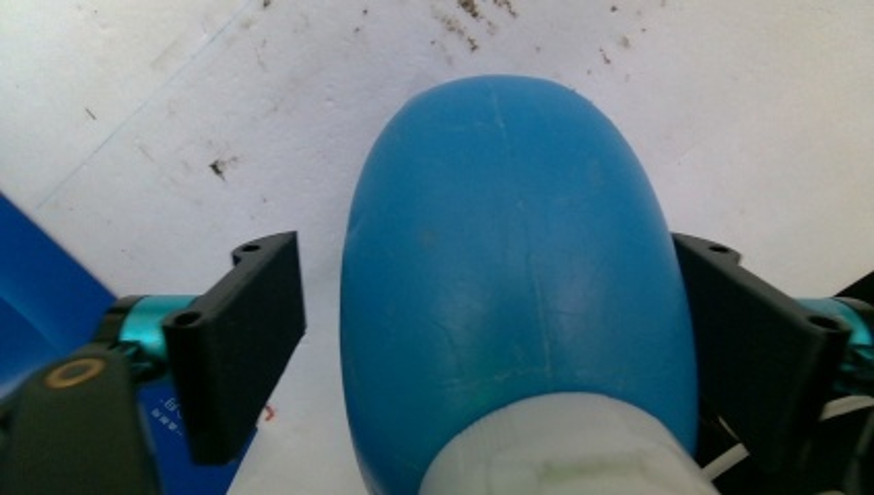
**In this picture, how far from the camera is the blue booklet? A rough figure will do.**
It's 19 cm away.

